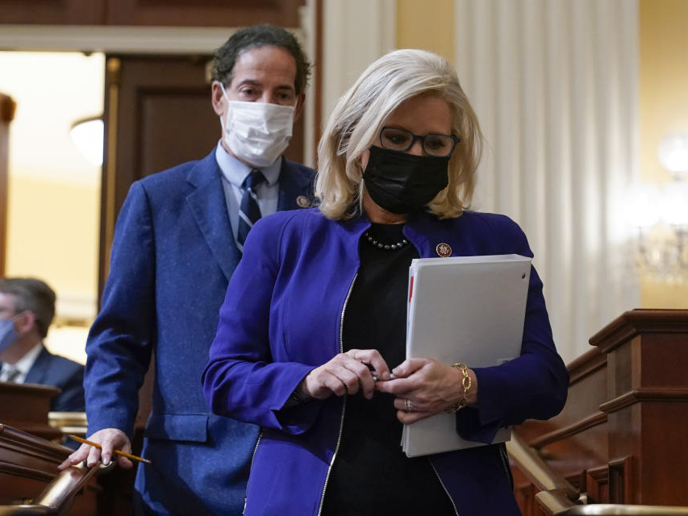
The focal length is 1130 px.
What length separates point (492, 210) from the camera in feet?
17.5

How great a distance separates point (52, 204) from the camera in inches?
393

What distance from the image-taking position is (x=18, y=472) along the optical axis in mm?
2975

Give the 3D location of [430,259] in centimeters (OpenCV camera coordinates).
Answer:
(14, 0, 186)

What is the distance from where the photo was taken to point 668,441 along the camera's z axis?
221 cm

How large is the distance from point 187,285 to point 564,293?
117 inches

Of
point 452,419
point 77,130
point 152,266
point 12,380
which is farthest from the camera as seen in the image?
point 77,130

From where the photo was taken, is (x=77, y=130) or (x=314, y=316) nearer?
(x=314, y=316)

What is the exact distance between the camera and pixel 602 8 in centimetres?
548

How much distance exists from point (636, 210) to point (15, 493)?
130 inches

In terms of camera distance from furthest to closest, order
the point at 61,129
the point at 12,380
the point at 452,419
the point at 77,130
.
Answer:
1. the point at 61,129
2. the point at 77,130
3. the point at 12,380
4. the point at 452,419

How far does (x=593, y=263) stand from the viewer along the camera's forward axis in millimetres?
5306

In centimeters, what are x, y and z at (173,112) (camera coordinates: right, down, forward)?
(-83, -71, 551)

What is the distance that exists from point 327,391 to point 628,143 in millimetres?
3864

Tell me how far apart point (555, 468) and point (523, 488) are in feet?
1.81

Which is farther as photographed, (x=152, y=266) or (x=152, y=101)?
(x=152, y=101)

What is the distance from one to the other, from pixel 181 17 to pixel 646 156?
2.44 meters

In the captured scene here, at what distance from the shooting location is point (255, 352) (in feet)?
6.60

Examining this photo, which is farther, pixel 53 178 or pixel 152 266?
pixel 53 178

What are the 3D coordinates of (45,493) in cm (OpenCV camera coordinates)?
(-61, 48, 232)

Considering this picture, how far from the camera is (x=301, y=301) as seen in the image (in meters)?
1.99

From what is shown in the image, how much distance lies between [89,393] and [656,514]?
1.35 m

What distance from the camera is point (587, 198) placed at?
5.32 meters
